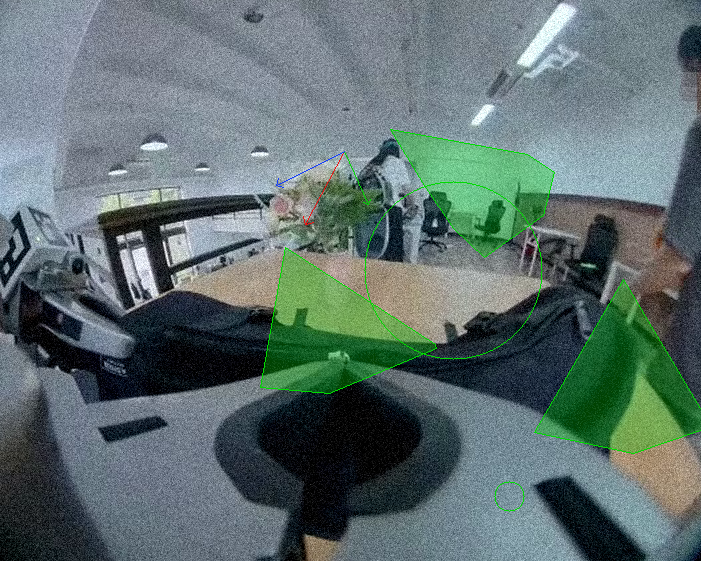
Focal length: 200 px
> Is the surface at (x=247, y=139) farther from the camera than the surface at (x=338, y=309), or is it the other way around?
The surface at (x=247, y=139).
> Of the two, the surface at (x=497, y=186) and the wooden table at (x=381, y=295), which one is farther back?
The surface at (x=497, y=186).
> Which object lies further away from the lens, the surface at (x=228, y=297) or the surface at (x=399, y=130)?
The surface at (x=399, y=130).
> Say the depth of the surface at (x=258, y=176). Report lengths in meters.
About 4.84 metres.
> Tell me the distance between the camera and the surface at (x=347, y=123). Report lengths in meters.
About 4.48 metres.
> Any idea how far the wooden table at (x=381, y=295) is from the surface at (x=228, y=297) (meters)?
About 0.40 metres.
